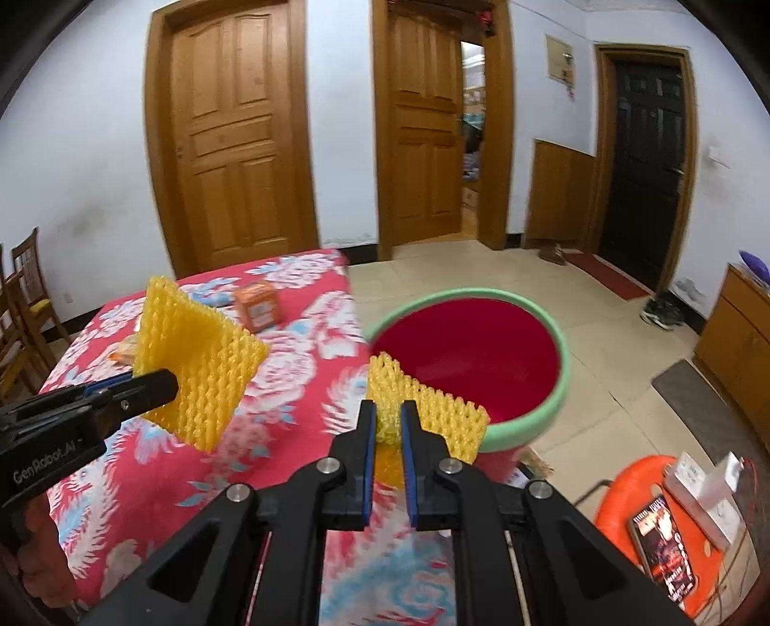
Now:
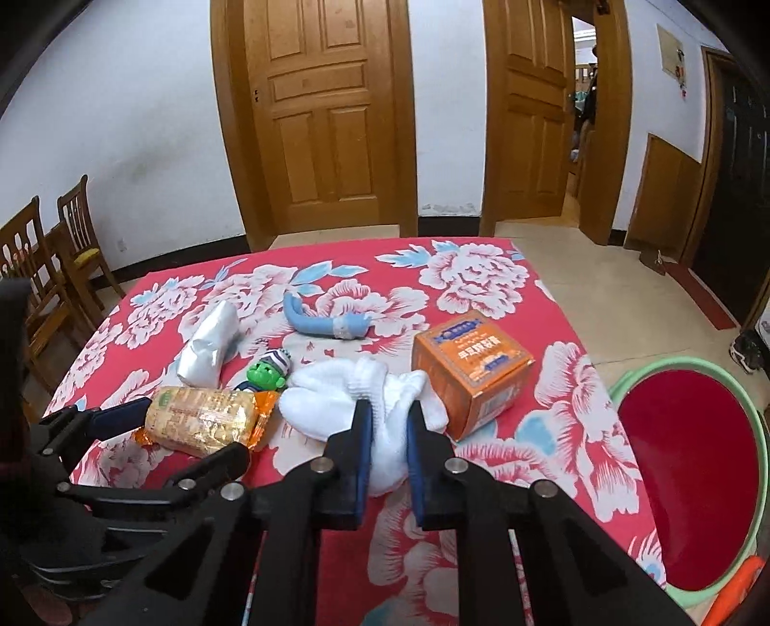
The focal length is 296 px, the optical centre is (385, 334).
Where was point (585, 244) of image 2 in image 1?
[482, 252]
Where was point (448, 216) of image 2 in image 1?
[347, 247]
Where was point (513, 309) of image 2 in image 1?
[311, 282]
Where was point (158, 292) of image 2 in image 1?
[119, 309]
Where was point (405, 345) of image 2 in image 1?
hidden
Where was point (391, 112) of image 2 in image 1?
[293, 160]
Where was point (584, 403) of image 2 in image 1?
[333, 314]
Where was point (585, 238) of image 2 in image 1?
[482, 246]
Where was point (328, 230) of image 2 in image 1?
hidden
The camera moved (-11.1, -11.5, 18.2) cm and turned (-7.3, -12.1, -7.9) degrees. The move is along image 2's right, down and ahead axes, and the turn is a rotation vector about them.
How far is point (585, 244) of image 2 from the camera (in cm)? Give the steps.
In image 1: (482, 252)
Lens distortion: too large to triangulate
Estimated depth ≈ 152.5 cm
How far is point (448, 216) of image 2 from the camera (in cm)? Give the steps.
In image 1: (347, 247)
Lens distortion: too large to triangulate
Estimated depth ≈ 146.9 cm
